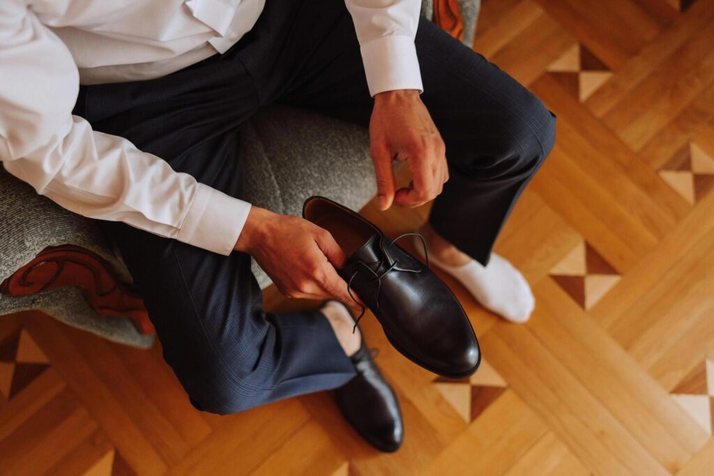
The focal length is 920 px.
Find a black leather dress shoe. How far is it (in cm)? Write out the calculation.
Pixel: (401, 293)
Edges: (316, 196), (471, 373)
Size in the image = sqrt((471 - 316)^2 + (373 - 196)^2) = 235 px
Real size: about 29.2 cm
Distance = focal length * real size / size in the image = 920 * 29.2 / 235 = 114.3 cm
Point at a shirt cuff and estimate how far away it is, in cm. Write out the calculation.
Pixel: (213, 220)
Edges: (189, 244), (237, 198)
Size in the image = sqrt((237 - 189)^2 + (244 - 198)^2) = 66 px
Real size: about 8.0 cm
Distance = focal length * real size / size in the image = 920 * 8.0 / 66 = 111.5 cm
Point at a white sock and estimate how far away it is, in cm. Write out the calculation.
Pixel: (493, 285)
Edges: (414, 240), (533, 307)
Size in the image = sqrt((533 - 414)^2 + (307 - 240)^2) = 137 px
Real size: about 21.5 cm
Distance = focal length * real size / size in the image = 920 * 21.5 / 137 = 144.4 cm
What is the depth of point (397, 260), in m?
1.150
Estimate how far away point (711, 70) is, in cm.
160.7
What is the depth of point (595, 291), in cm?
149.3
